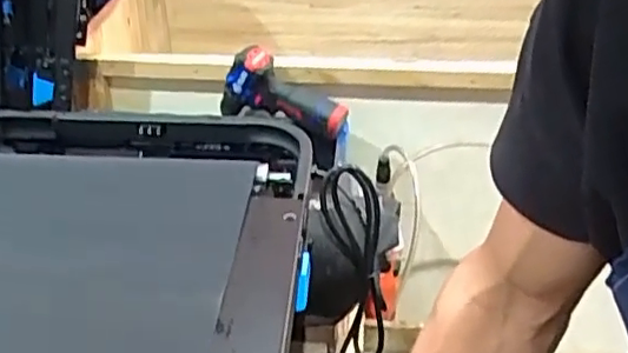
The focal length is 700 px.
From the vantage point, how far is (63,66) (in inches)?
42.47

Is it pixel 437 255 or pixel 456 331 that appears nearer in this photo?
pixel 456 331

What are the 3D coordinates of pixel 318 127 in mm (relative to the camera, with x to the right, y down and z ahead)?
(7, -75, 1076)

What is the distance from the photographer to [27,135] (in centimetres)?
84.0

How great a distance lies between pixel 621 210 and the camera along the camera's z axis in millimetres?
307

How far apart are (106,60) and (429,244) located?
0.660m

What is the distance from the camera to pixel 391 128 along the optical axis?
1.190 metres

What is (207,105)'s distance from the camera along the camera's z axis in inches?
46.84

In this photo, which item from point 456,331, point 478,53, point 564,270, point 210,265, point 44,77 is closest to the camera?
point 564,270

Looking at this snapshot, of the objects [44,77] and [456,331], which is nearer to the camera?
[456,331]

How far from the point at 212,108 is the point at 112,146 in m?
0.357

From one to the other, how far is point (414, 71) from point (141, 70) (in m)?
0.445

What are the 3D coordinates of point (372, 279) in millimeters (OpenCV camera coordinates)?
(60, 106, 716)

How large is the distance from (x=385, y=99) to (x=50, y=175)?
60.1 centimetres

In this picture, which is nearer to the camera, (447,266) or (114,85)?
(114,85)

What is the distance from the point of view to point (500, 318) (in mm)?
436

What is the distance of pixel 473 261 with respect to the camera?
44.1cm

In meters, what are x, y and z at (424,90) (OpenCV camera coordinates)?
(0.178, -0.139, 1.134)

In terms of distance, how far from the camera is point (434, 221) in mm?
1285

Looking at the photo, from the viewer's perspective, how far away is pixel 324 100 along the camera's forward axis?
1124 mm

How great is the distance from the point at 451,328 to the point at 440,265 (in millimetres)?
906

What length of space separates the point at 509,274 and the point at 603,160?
0.385ft

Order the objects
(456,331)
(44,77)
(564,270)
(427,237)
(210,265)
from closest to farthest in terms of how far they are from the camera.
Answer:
(564,270)
(456,331)
(210,265)
(44,77)
(427,237)
